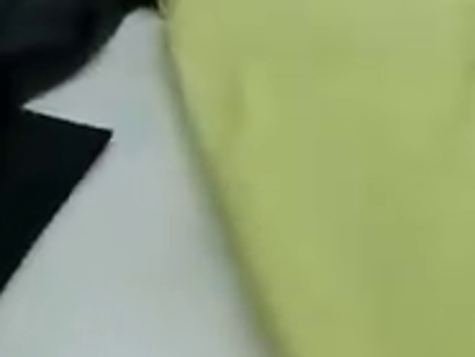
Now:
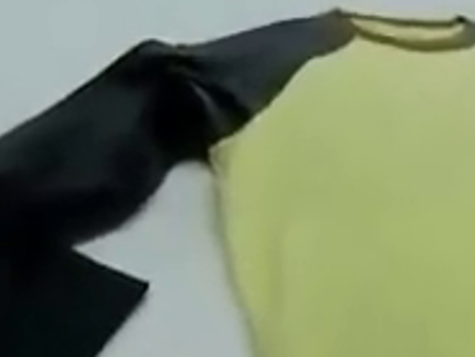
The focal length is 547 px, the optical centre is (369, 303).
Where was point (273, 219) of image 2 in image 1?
[235, 63]
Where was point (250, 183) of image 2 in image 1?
[203, 24]
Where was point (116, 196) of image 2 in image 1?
[65, 51]
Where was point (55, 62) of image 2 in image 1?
out of view
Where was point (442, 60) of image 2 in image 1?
out of view
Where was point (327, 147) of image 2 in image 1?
out of view
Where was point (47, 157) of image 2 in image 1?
out of view
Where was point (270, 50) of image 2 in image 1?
out of view
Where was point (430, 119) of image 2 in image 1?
out of view
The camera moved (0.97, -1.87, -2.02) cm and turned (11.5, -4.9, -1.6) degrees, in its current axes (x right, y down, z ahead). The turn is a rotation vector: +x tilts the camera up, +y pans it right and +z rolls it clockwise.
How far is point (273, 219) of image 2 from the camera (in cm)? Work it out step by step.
Same point in image 1: (235, 63)
Lens distortion: too large to triangulate
Depth ≈ 25.1 cm
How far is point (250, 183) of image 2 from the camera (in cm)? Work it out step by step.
Same point in image 1: (203, 24)
Lens distortion: too large to triangulate
Depth ≈ 26.3 cm
